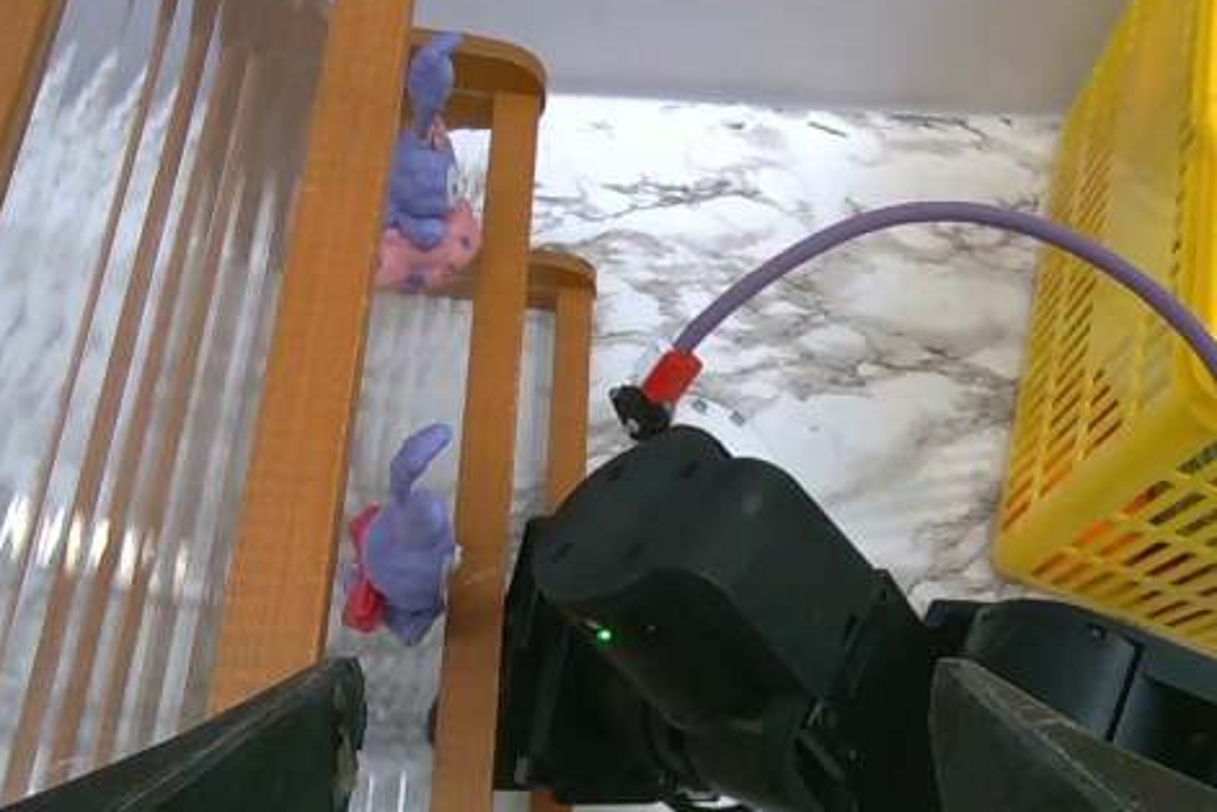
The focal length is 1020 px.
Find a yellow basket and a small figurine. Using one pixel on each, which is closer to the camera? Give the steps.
Yellow basket: pixel (1125, 523), depth ≈ 48.8 cm
Small figurine: pixel (430, 231), depth ≈ 36.8 cm
Depths: 36.8 < 48.8
Closer to the camera: small figurine
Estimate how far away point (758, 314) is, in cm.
62.7
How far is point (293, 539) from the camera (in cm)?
21.4
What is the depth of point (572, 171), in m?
0.637
